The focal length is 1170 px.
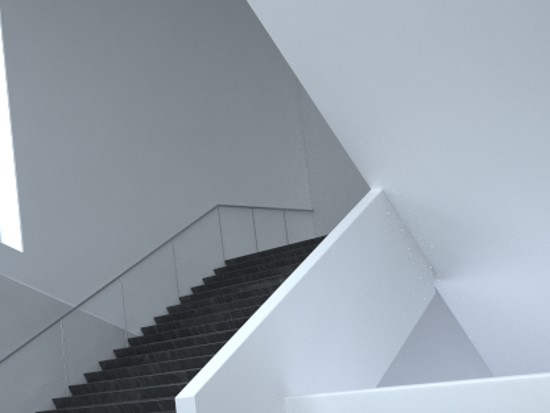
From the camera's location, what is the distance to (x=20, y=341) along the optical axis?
18.3m

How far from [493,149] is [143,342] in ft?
27.1

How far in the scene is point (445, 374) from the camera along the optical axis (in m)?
22.7

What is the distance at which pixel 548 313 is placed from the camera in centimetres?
1700

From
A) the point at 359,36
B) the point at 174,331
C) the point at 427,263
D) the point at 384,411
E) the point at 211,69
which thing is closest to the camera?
the point at 384,411

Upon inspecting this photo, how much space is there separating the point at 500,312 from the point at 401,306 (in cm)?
223

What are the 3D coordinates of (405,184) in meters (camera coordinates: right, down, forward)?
(1.79, -0.31, 16.02)

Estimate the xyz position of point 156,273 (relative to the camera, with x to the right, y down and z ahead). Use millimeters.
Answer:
(-2149, 1219, 21200)

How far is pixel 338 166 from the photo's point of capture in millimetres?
25105

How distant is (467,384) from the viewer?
10755mm

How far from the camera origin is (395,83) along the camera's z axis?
14.0 m

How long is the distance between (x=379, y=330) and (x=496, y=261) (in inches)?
85.0

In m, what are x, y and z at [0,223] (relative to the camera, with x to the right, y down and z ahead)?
(-4.45, 0.28, 19.01)

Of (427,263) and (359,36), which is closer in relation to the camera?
(359,36)

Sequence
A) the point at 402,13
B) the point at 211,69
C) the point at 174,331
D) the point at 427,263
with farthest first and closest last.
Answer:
the point at 211,69 → the point at 174,331 → the point at 427,263 → the point at 402,13

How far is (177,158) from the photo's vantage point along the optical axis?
2228 cm

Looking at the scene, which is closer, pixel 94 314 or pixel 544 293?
pixel 544 293

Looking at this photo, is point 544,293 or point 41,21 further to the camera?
point 41,21

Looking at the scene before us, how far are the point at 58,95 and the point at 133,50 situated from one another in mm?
2341

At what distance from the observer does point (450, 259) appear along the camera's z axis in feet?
56.7

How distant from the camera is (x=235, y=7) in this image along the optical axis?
24.8 metres

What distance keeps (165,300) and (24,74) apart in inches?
190

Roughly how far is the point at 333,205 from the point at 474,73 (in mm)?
12542
